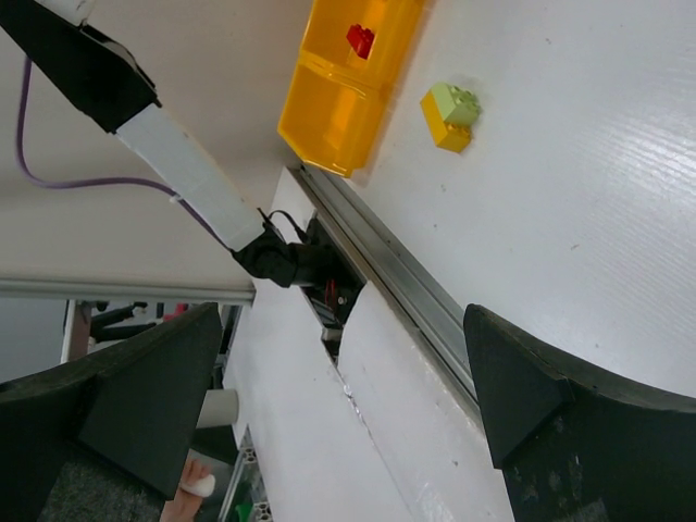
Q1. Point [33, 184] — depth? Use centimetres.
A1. 68.5

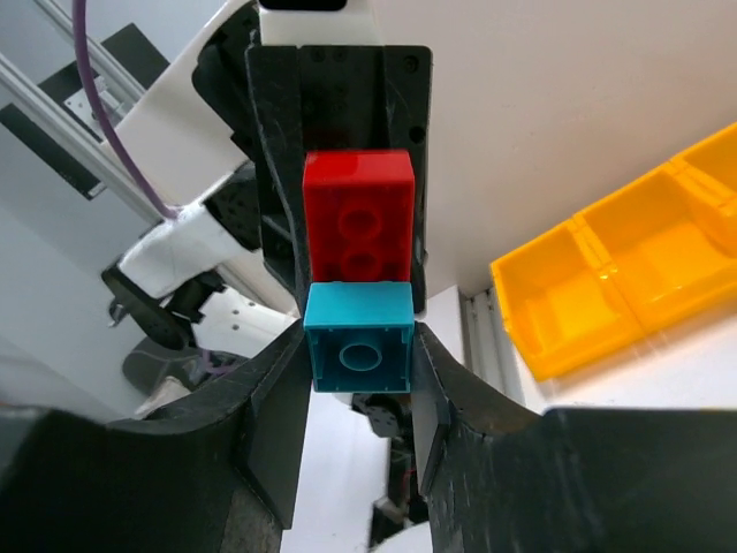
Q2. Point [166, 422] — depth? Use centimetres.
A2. 6.7

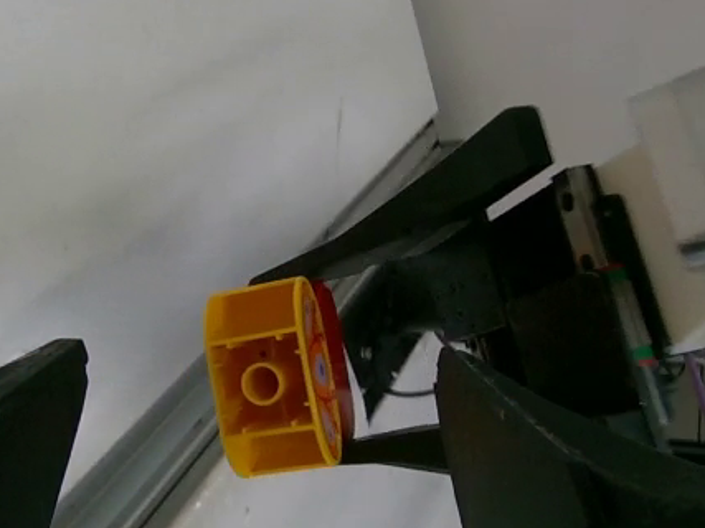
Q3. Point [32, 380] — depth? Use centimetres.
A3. 11.4

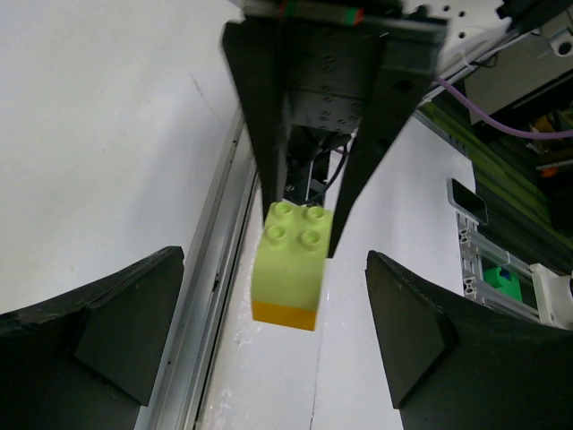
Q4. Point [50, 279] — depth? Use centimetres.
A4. 34.5

